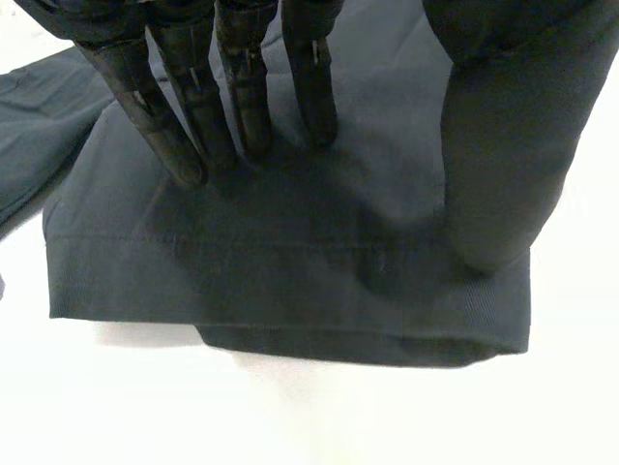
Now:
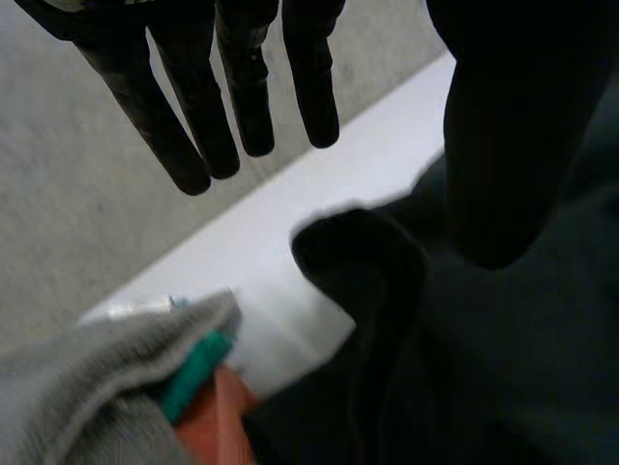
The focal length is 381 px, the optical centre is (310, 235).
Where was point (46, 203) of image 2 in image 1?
out of view
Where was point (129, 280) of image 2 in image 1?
out of view
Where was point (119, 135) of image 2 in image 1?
out of view
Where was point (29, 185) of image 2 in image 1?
out of view
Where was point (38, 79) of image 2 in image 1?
out of view
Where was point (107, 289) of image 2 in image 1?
out of view
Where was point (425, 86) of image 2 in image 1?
out of view
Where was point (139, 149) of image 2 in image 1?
out of view
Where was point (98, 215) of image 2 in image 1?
out of view
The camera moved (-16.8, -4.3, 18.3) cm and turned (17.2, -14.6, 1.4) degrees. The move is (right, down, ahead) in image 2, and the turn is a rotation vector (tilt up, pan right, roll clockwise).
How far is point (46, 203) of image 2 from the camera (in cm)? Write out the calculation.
In image 1: out of view, so can't triangulate
Depth ≈ 45.2 cm
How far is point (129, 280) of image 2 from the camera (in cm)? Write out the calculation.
In image 1: out of view, so can't triangulate
Depth ≈ 51.8 cm
